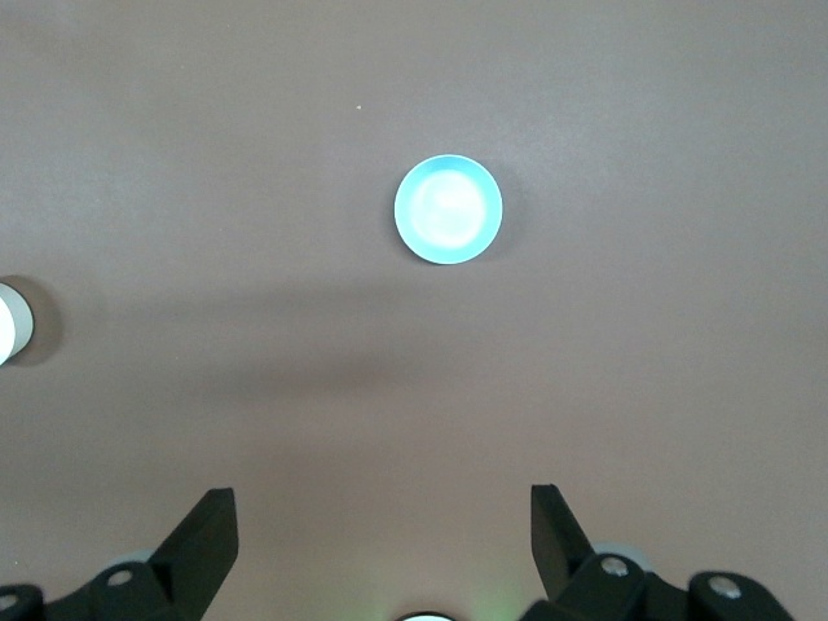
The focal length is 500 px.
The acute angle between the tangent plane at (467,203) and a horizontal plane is 2 deg.
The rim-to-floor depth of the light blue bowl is 23 mm.
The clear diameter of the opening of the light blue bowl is 113 mm.
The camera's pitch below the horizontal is 79 deg.
